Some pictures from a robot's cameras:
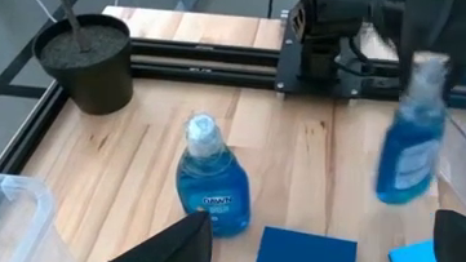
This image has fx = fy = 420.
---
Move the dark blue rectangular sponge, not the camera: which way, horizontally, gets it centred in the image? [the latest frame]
left
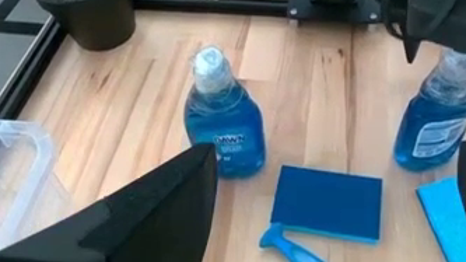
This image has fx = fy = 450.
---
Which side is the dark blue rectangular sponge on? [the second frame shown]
right
